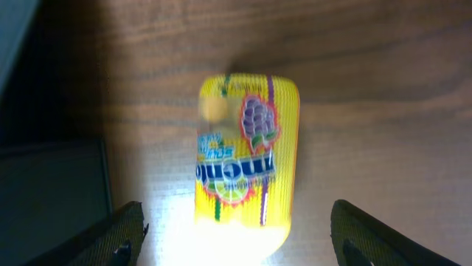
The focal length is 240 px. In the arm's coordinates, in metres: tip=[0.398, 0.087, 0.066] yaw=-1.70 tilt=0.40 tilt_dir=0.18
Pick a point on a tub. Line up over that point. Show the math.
Tub: pixel (243, 240)
Where the gripper would land: (239, 202)
Gap right in the image ≈ 0.002 m
Gap up in the image ≈ -0.020 m
Image right, in the arm's axes = (cos(yaw), sin(yaw)) = (cos(-1.70), sin(-1.70)) = (-0.129, -0.992)
Image up, in the arm's axes = (-sin(yaw), cos(yaw)) = (0.992, -0.129)
Move = gap right * image right + gap up * image up = 0.002 * (-0.129, -0.992) + (-0.020) * (0.992, -0.129) = (-0.020, 0.001) m
Target = tip + move = (0.398, 0.087) + (-0.020, 0.001) = (0.378, 0.088) m
Length of the move = sqrt((-0.020)^2 + 0.001^2) = 0.02002 m
Lined up to begin with (within 0.02 m)? 0.02002 >= 0.02, so no
